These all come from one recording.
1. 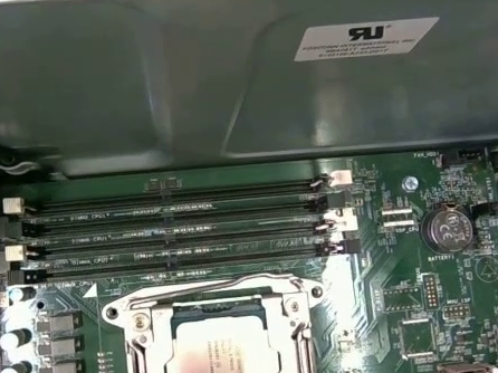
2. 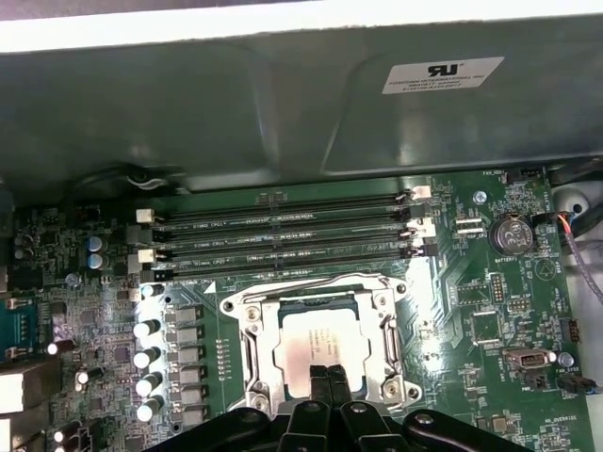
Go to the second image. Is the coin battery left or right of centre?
Right
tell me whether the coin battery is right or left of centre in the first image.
Right
